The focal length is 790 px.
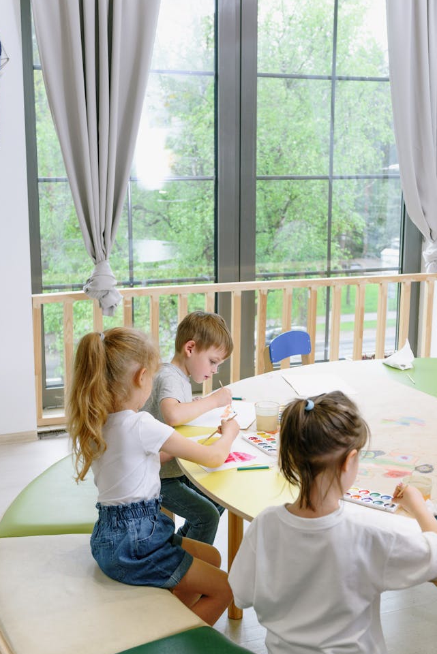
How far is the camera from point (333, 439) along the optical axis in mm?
1336

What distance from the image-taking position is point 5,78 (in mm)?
3545

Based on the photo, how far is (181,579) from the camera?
1873 millimetres

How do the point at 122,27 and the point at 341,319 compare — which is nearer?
the point at 122,27

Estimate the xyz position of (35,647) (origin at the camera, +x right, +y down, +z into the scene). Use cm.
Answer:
(-38, 66, 159)

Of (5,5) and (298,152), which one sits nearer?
(5,5)

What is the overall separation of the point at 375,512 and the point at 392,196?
3.38 metres

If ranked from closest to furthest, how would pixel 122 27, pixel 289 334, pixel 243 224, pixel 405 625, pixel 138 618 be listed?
pixel 138 618 → pixel 405 625 → pixel 289 334 → pixel 122 27 → pixel 243 224

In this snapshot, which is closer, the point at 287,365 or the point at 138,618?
the point at 138,618

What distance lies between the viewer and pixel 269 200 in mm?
4379

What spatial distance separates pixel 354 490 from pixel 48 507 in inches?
38.1

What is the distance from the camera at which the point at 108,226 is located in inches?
150

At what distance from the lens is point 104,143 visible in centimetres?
370

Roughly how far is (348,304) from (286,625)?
132 inches

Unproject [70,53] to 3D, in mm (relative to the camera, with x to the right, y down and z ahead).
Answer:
(-678, -1254, 3615)

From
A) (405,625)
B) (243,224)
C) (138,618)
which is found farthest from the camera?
(243,224)

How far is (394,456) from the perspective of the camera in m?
1.91

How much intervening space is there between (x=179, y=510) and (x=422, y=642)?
78 centimetres

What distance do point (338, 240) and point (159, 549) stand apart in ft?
9.90

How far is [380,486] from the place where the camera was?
173 centimetres

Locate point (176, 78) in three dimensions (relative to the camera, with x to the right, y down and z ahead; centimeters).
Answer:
(-22, -129, 410)

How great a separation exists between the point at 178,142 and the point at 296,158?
0.69m

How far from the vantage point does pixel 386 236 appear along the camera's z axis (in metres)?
4.73
